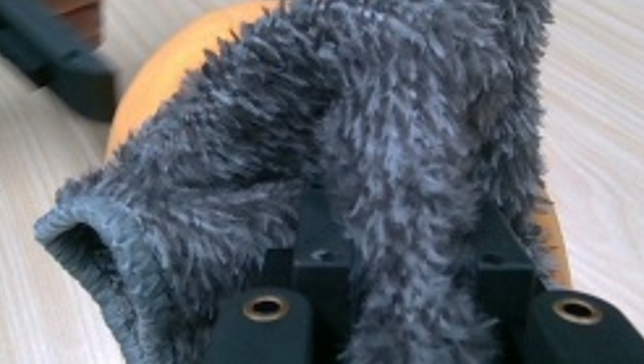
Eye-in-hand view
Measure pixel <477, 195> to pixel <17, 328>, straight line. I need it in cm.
~21 centimeters.

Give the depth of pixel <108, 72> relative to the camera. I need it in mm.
~151 millimeters.

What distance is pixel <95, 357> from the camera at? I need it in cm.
~22 centimeters.

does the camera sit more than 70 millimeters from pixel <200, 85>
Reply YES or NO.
YES.

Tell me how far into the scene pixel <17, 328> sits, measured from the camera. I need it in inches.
~9 inches.

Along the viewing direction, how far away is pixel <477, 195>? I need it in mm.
~86 millimeters.

